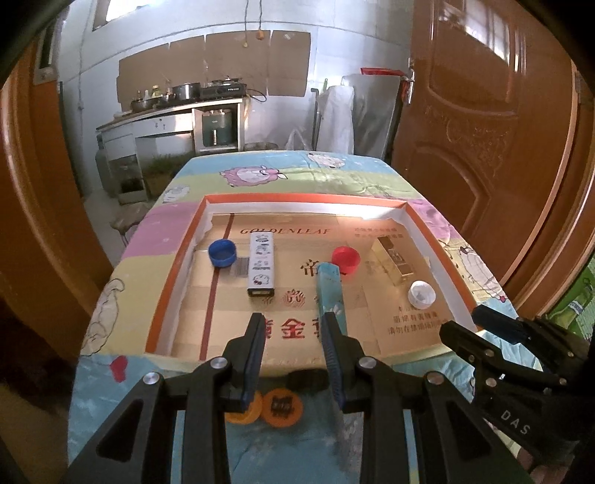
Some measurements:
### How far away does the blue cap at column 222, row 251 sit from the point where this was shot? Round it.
That's 23 centimeters.

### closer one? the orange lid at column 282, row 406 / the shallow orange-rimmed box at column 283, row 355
The orange lid sits closer.

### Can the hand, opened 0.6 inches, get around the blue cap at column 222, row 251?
No

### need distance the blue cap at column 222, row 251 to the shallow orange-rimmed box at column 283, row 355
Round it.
12 centimeters or so.

